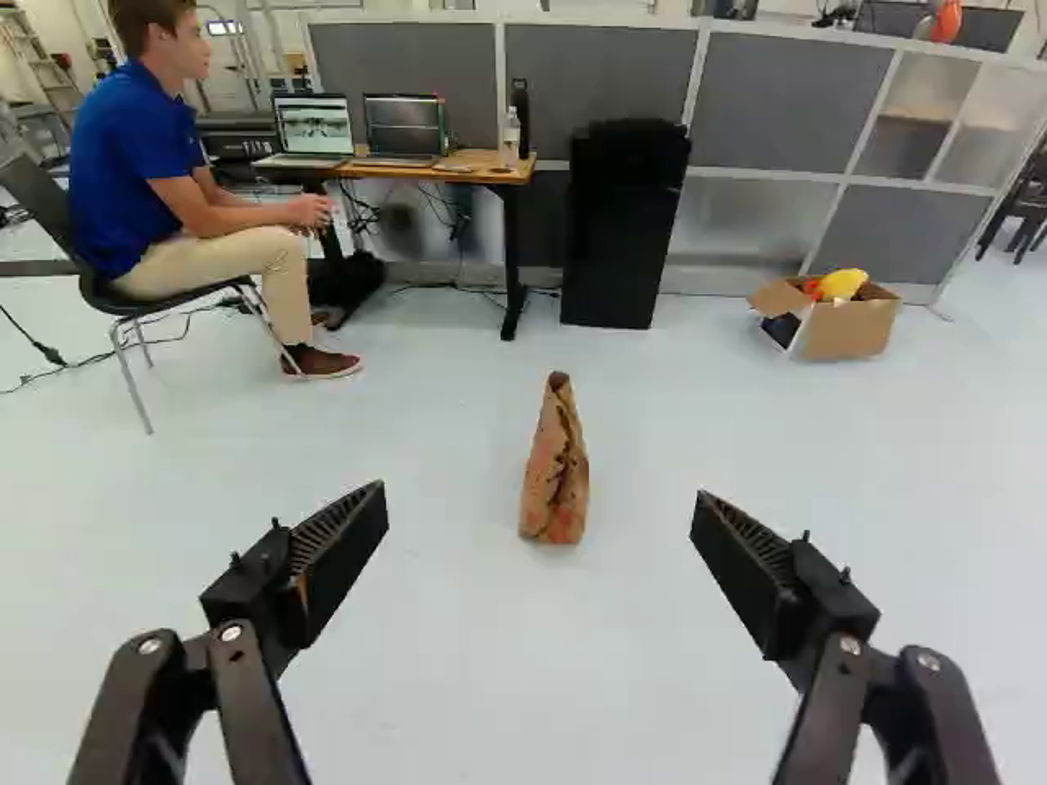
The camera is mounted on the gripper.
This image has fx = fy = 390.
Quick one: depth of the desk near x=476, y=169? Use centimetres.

About 140.5 cm.

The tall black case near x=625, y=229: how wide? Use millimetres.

Roughly 434 mm.

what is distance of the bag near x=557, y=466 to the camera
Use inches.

Close to 36.2 in.

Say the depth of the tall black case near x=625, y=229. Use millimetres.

It's 1657 mm away.

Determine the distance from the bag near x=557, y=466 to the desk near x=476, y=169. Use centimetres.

About 114.0 cm, straight-line.

